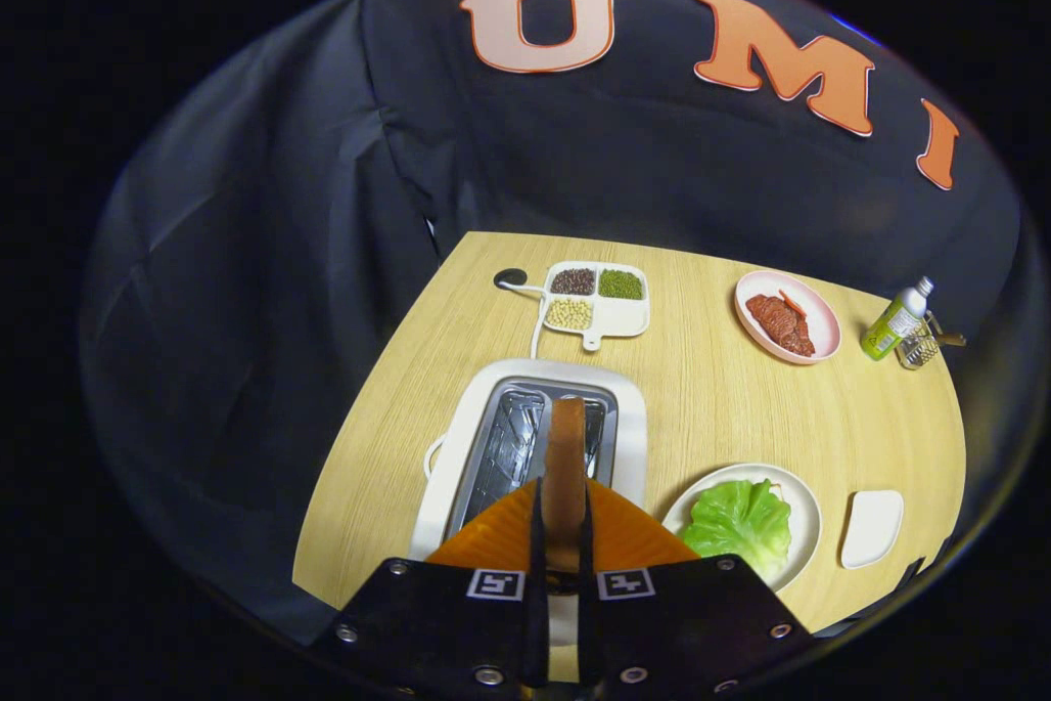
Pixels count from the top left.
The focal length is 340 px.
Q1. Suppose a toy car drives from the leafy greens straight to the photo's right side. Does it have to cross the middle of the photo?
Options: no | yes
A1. no

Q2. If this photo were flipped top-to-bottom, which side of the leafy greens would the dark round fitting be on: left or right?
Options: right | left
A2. left

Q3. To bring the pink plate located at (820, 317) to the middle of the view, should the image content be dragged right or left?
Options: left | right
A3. left

